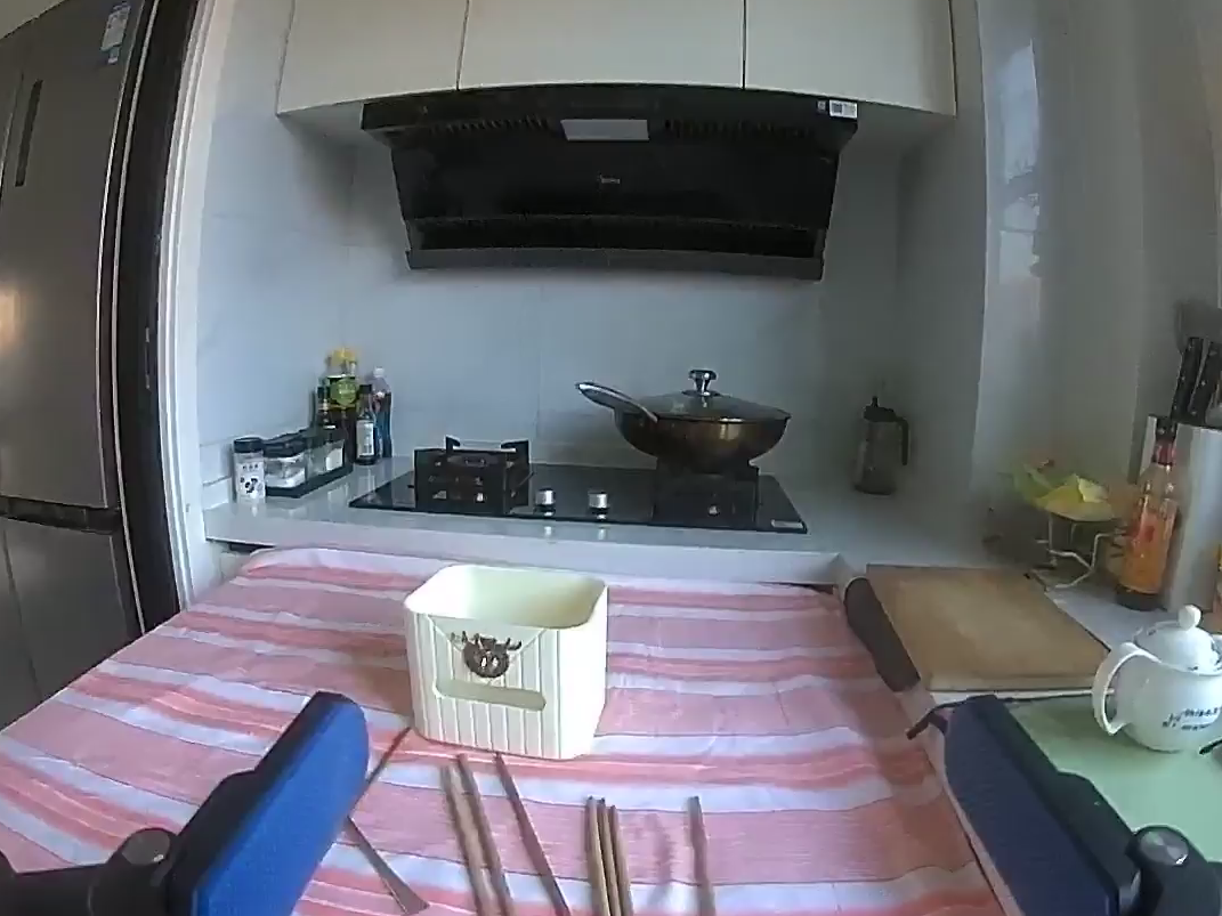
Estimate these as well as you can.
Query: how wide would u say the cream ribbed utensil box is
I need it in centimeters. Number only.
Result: 16.7
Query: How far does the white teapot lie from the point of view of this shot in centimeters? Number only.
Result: 40.7
